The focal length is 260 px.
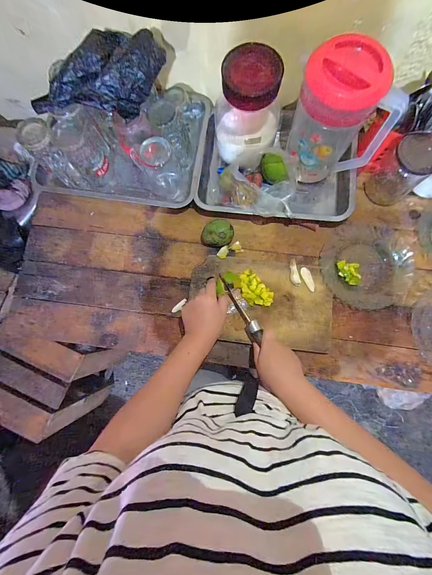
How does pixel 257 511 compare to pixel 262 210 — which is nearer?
pixel 257 511

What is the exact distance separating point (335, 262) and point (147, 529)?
54.5 centimetres

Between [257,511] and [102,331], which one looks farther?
[102,331]

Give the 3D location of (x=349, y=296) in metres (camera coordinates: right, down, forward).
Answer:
(0.286, 0.020, 0.556)

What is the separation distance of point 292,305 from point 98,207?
50.3 centimetres

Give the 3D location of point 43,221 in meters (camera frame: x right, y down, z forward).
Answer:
(-0.415, -0.159, 0.623)

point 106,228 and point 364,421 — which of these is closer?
point 106,228

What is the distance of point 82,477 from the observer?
25.0 centimetres

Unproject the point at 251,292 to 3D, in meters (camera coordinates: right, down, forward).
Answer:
(0.074, 0.010, 0.544)

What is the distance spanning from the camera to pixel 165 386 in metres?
0.39

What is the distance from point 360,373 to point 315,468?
0.38 metres

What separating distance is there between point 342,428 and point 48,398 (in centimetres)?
89.5

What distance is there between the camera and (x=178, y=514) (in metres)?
0.17

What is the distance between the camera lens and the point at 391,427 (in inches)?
45.87

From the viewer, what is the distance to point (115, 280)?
589mm

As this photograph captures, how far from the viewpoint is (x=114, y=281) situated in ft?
1.93

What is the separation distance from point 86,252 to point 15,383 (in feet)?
1.92

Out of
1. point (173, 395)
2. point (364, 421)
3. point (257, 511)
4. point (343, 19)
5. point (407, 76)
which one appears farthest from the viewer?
point (364, 421)

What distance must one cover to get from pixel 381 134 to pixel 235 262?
0.34 m

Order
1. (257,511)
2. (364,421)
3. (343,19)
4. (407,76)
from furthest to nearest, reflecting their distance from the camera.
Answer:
(364,421)
(407,76)
(343,19)
(257,511)

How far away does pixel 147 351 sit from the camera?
1.825 ft

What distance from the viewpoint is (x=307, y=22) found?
472mm

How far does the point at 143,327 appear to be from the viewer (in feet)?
1.87
